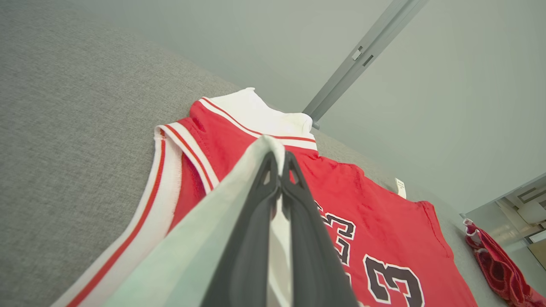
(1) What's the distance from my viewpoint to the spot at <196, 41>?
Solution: 50.6 centimeters
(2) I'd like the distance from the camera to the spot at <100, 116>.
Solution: 15.1 centimeters
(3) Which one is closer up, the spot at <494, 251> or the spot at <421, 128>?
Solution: The spot at <494, 251>
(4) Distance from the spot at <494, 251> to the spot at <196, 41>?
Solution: 74.7 centimeters
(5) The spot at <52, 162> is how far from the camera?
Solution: 11.6 centimeters
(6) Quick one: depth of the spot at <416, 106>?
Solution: 60.8 centimeters
